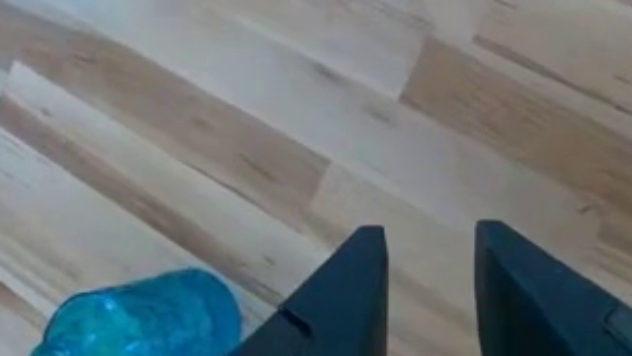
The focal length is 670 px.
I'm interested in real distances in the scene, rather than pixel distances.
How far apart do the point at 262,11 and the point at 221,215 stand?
0.119 m

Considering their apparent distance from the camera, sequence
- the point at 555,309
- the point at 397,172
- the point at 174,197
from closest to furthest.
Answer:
the point at 555,309
the point at 397,172
the point at 174,197

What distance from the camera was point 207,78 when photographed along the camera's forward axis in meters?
0.391

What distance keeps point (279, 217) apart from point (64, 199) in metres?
0.150

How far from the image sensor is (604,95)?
30.6 cm

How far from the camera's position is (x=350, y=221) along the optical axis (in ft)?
1.173

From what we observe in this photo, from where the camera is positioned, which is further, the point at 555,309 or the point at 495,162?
the point at 495,162

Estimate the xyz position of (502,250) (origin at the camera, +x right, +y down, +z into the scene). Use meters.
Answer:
(0.026, 0.010, 0.091)

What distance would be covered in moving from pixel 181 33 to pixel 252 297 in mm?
160

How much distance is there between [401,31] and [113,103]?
0.187 metres

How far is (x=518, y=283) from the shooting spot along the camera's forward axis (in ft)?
0.262

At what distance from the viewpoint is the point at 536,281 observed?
80mm

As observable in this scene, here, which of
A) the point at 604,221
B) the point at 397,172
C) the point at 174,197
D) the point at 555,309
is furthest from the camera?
the point at 174,197

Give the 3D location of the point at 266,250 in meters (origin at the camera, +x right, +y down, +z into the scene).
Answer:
(-0.026, 0.040, 0.377)

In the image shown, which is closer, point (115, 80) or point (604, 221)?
point (604, 221)

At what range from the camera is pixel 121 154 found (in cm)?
41.5

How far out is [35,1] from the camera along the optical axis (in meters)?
0.441

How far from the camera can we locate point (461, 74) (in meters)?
0.333

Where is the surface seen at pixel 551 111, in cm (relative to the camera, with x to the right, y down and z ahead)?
(11.5, -3.3, 31.6)

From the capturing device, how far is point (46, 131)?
1.437ft

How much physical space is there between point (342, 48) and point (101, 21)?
0.538 feet

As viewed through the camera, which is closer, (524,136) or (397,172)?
(524,136)

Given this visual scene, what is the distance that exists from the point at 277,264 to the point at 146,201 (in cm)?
9.3
